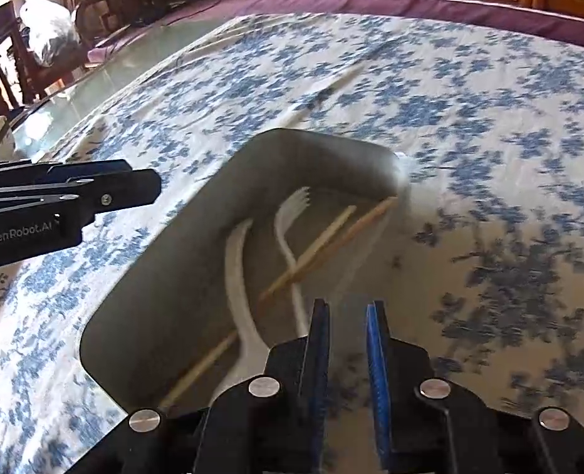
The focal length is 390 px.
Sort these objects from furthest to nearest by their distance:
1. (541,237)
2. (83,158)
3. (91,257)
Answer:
(83,158), (91,257), (541,237)

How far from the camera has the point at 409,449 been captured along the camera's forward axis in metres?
0.065

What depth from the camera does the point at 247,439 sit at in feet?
0.220

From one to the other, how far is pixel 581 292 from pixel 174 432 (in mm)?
234

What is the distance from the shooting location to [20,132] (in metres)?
0.625

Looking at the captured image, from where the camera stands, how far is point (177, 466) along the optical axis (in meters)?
0.069

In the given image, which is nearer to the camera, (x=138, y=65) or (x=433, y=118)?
(x=433, y=118)

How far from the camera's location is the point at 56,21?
138.7 centimetres

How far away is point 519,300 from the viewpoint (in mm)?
199

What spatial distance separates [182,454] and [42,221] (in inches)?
3.61

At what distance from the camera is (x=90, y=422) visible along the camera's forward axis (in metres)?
0.209

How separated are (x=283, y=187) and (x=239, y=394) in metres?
0.232

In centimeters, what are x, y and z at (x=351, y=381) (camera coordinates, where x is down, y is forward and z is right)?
(7.8, 19.7, 3.0)

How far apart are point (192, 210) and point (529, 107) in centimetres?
32.8

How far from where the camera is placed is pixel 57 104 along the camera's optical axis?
660 millimetres

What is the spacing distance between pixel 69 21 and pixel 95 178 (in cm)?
186.7

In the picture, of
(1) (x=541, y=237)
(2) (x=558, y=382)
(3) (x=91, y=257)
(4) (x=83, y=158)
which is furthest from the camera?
(4) (x=83, y=158)

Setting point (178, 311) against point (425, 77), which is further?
point (425, 77)

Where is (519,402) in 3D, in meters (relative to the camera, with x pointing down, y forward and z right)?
(0.089, 0.162, 0.115)

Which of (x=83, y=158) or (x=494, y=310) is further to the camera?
(x=83, y=158)

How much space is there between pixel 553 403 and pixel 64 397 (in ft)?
1.011

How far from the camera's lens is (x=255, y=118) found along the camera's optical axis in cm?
39.9

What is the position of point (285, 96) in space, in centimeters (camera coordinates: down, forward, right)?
(-15.9, 41.9, -1.0)
